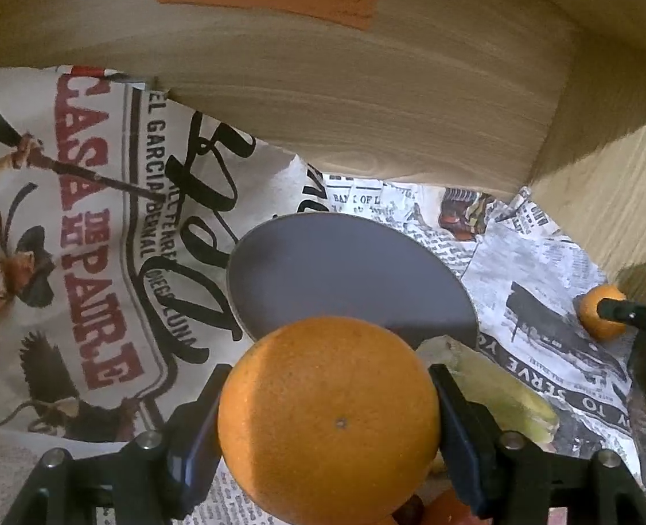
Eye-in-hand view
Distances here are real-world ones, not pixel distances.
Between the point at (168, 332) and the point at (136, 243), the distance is three inches.
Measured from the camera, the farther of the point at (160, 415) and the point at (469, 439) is the point at (160, 415).
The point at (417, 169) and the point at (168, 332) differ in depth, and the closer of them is the point at (168, 332).
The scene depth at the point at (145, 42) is ten inches.
